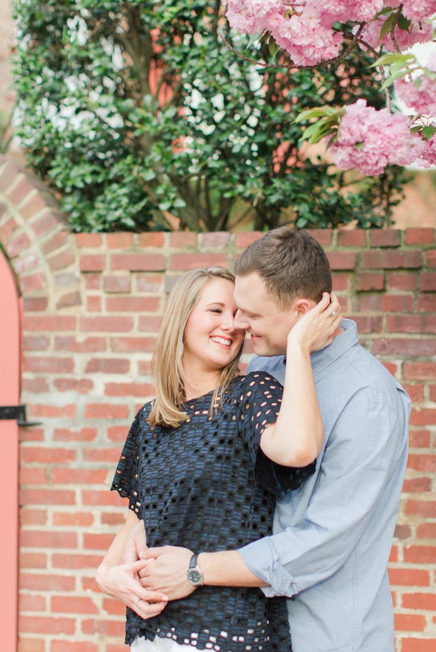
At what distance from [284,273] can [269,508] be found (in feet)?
1.92

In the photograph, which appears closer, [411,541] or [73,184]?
[411,541]

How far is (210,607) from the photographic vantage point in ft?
5.75

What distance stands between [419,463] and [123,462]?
1156 mm

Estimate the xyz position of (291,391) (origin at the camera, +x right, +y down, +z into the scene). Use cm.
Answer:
(16, 15, 165)

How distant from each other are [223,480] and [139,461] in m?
0.32

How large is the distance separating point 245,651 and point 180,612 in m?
0.18

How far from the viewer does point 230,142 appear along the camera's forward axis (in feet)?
10.5

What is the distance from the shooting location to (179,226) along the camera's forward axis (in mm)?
3738

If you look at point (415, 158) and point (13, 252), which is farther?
point (13, 252)

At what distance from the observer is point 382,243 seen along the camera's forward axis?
2786mm

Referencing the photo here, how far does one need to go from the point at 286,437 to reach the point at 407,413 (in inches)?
16.7

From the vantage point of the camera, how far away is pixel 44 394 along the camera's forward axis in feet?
9.84

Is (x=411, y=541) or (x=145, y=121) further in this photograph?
(x=145, y=121)

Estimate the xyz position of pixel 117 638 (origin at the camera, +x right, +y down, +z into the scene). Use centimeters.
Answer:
(-39, 121, 287)

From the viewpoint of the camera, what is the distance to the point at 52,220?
3.01m

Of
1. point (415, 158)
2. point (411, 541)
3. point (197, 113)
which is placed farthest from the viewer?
point (197, 113)

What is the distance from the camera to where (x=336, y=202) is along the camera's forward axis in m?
3.25

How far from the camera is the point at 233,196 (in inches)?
130

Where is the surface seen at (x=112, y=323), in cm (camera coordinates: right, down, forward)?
(-42, -1, 297)

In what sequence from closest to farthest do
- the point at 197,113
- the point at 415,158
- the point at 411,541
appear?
the point at 415,158 → the point at 411,541 → the point at 197,113

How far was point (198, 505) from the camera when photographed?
5.97ft

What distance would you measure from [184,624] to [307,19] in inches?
56.2
